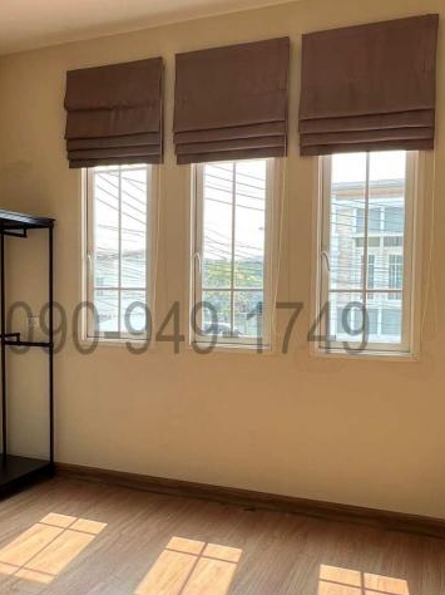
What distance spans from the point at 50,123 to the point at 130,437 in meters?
2.16

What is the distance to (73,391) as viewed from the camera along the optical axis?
387 centimetres

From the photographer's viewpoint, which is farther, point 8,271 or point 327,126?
point 8,271

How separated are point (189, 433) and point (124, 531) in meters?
0.76

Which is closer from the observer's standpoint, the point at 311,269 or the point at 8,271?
the point at 311,269

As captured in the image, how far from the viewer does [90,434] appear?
382cm

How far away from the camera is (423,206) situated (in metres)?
3.17

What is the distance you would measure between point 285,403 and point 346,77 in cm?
183

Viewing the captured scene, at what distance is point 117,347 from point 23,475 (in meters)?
1.01

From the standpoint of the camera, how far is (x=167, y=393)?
364 cm

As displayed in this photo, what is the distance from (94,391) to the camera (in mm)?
3811

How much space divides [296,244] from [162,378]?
117 cm

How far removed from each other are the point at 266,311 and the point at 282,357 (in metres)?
0.28

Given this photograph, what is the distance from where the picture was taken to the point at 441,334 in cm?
313

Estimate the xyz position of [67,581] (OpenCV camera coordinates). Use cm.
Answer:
(-69, 125, 248)

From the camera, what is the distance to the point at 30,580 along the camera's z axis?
248 centimetres

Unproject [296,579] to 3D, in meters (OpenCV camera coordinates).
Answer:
(0.33, 1.26, 2.58)

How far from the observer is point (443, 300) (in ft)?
10.3

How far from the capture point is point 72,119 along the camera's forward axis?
12.5 ft

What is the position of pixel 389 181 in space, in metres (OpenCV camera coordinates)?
(0.90, -0.62, 3.25)
